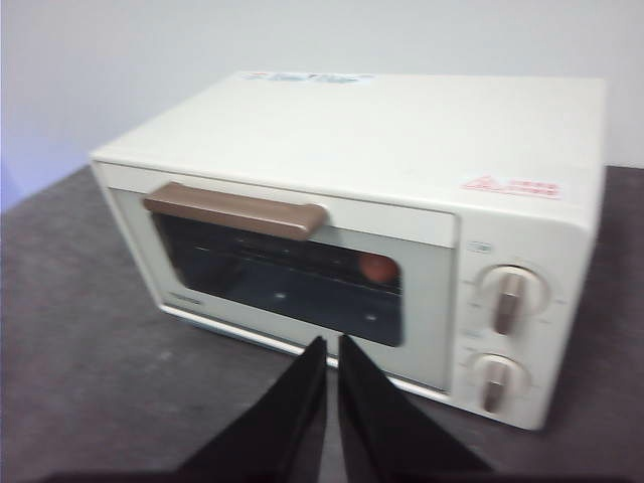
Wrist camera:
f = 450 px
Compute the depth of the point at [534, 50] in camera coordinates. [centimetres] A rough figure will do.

59 cm

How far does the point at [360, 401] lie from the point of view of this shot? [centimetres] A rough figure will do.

8 cm

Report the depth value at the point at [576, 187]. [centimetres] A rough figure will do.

24 cm

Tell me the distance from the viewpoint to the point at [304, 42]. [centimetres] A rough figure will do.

71 cm

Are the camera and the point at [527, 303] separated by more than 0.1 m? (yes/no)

yes

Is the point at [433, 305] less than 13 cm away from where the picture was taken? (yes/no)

no

